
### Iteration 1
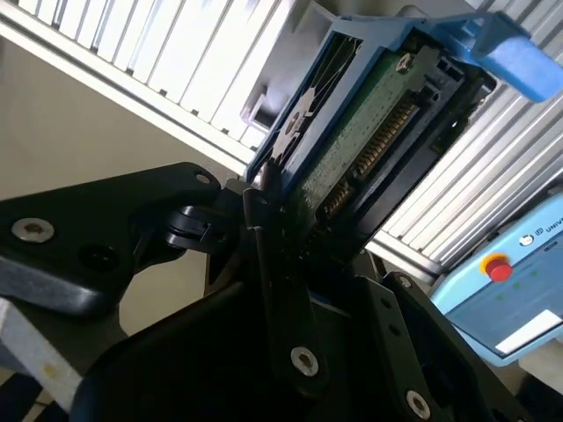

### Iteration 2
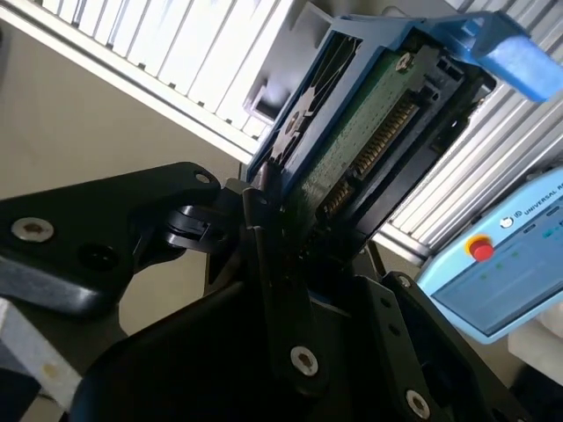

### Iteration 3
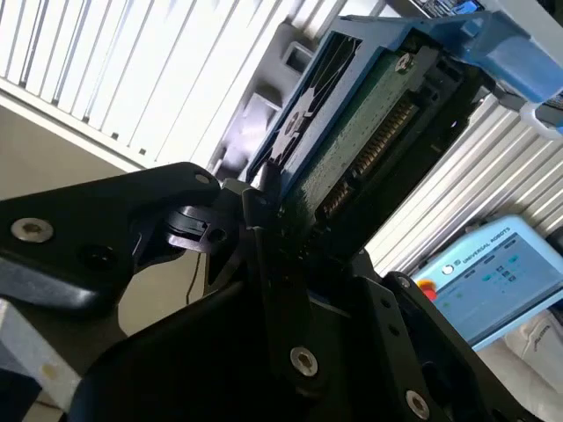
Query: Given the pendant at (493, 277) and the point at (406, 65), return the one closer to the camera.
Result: The point at (406, 65), I think.
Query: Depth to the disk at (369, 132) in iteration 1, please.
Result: 10.5 cm, roughly.
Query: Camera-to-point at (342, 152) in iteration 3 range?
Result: 11.1 cm or so.
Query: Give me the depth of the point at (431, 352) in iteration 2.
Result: The camera is 9.8 cm from the point at (431, 352) in iteration 2.
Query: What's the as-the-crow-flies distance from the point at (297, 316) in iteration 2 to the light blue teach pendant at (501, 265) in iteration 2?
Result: Roughly 55.0 cm.
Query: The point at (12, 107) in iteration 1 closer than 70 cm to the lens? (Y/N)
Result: N
